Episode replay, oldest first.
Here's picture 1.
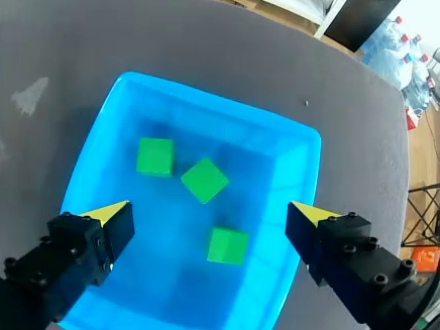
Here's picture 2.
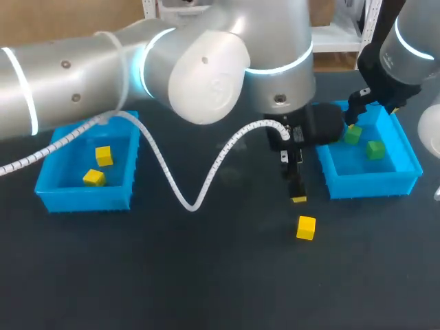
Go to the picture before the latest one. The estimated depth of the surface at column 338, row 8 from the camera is 0.88 m.
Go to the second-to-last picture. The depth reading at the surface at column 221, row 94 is 0.23 m.
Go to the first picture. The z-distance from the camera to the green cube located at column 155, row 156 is 0.18 m.
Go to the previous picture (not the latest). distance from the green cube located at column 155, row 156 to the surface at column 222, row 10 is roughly 0.24 m
